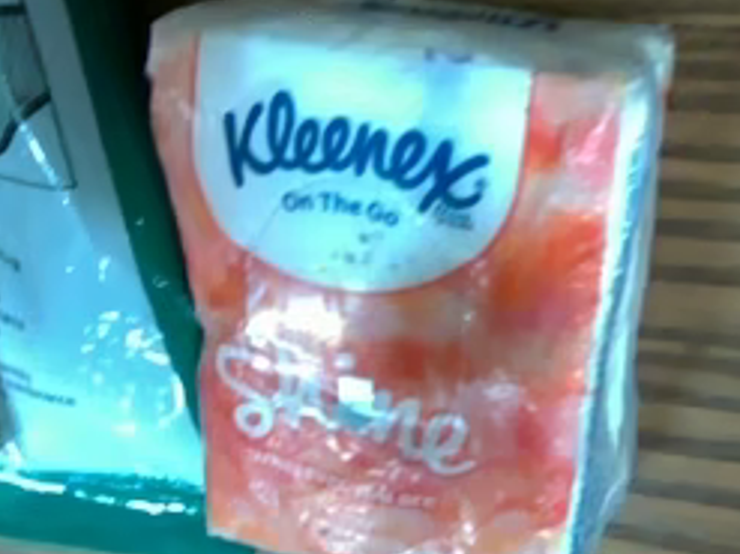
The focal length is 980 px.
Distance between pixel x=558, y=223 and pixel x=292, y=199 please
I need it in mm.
Around 28 mm
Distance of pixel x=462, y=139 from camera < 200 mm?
Yes
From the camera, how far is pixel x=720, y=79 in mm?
Around 108 mm
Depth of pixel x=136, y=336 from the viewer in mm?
Around 142 mm
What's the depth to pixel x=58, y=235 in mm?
Around 135 mm
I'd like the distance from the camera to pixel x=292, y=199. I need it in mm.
Around 103 mm
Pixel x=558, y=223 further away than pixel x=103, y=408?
No
